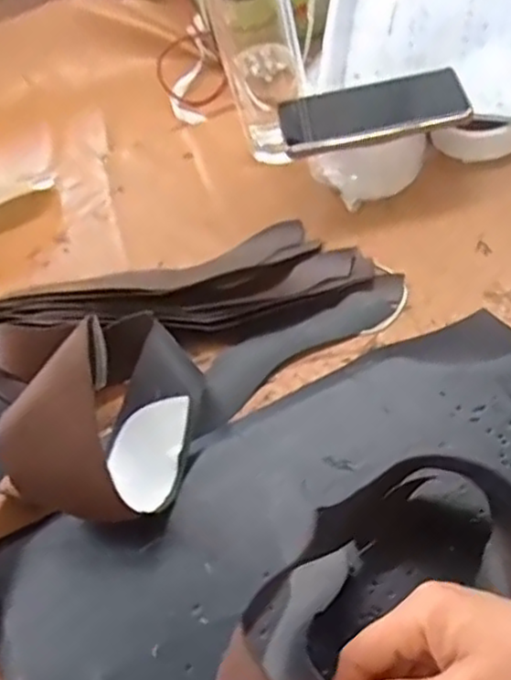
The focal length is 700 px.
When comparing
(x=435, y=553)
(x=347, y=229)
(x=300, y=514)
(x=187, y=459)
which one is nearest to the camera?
(x=435, y=553)

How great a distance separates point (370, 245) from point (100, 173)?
0.30 metres

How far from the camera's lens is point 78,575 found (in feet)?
1.51

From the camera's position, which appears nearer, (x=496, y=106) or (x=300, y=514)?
(x=300, y=514)

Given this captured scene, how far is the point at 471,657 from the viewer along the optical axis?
252 millimetres

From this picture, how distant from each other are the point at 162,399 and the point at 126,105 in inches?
18.69

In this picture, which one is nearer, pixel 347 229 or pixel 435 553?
pixel 435 553

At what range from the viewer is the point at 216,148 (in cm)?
76.3

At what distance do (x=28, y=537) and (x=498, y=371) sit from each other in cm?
34.0

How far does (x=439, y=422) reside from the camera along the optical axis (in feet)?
1.53

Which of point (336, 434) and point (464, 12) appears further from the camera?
point (464, 12)

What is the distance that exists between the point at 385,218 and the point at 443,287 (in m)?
0.10

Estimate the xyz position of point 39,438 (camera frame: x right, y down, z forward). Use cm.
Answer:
(-12.3, 6.1, 43.7)

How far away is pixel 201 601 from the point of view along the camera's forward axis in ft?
1.39

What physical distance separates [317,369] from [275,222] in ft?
0.59

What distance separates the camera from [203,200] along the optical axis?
0.72 metres

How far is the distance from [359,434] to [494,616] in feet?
0.73

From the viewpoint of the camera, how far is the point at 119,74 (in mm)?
903

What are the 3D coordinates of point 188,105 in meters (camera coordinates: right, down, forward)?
(-0.065, -0.252, 0.869)

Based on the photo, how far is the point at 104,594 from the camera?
0.45 m

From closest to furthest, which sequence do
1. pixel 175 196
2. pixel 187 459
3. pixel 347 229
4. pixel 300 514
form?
pixel 300 514, pixel 187 459, pixel 347 229, pixel 175 196

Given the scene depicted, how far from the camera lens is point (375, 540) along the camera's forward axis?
1.402 feet

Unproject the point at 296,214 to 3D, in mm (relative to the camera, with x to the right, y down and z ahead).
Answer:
(42, -108, 668)
